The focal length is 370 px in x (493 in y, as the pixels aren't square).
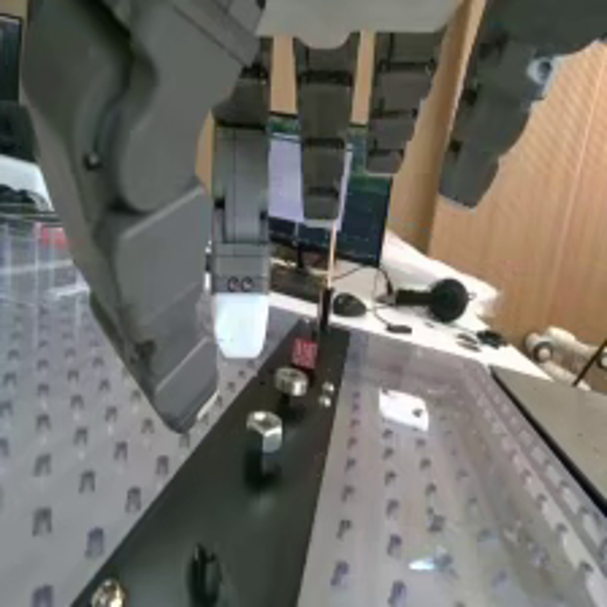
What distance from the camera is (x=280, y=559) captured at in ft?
0.491

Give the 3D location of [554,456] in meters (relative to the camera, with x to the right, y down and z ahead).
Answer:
(0.198, 0.093, 0.295)

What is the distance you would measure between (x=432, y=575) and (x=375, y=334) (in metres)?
0.351

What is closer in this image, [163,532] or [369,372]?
[163,532]

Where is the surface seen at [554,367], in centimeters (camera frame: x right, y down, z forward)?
(158.1, 31.3, 236.0)

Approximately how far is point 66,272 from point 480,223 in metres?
2.542

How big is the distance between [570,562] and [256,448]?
0.560 feet

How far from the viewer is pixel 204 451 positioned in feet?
0.662

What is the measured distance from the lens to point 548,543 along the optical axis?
202 millimetres

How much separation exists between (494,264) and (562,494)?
8.363ft

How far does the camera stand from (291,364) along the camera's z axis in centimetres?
33.3

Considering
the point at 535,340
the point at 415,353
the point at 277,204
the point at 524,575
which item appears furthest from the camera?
the point at 535,340

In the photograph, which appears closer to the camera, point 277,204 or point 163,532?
point 163,532

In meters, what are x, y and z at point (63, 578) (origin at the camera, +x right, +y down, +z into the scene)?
(-0.088, 0.076, 0.134)

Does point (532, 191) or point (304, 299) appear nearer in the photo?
point (304, 299)

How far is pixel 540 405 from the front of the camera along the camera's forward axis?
0.405 m

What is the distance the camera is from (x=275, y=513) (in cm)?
17.2

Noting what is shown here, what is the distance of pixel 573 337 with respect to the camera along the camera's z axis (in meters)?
2.346

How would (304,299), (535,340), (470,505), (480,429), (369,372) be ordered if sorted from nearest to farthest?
(470,505) < (480,429) < (369,372) < (304,299) < (535,340)

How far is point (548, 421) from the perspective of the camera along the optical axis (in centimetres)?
36.4

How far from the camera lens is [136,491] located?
17.7 centimetres

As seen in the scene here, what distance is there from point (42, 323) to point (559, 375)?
2748 mm

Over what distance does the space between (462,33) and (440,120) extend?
445 millimetres
